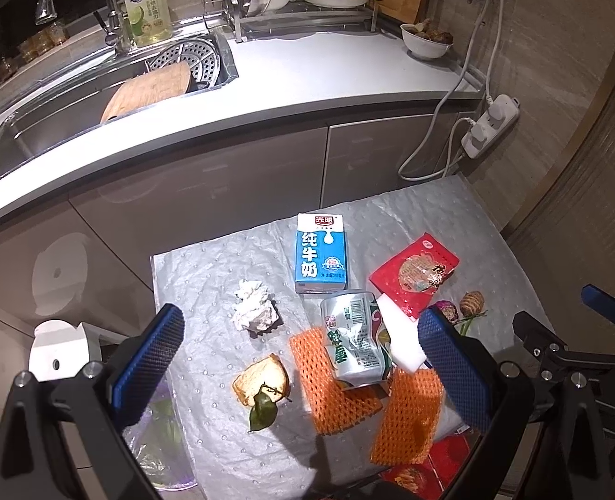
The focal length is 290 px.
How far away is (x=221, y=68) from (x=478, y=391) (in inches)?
23.25

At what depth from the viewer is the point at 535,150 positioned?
380 millimetres

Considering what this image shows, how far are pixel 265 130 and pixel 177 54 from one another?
1.503ft

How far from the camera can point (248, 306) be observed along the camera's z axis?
334 mm

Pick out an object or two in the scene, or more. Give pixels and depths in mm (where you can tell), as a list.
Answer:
- blue milk carton (320,253): 376 mm
- red snack bag (415,273): 377 mm
- clear plastic bag (155,446)
- leaf (264,411): 297 mm
- white bin lid (58,350)
- crushed can (354,340): 301 mm

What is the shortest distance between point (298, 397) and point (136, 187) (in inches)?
15.17

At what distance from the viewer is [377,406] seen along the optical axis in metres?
0.30

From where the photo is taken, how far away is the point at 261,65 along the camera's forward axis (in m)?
0.43

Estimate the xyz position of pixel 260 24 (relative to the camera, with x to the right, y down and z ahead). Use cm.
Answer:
(-10.3, -50.0, 48.9)

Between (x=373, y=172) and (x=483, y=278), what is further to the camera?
(x=373, y=172)

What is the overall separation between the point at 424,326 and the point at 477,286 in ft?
1.20

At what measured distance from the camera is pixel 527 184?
42.6cm

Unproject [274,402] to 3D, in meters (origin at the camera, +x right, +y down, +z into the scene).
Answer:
(-0.039, 0.184, 0.310)

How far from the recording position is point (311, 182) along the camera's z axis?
52.8 cm

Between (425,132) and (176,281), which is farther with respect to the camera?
(425,132)

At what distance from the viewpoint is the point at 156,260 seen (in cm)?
40.7

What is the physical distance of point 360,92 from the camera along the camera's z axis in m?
0.39

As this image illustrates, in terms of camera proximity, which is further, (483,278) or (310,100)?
(483,278)
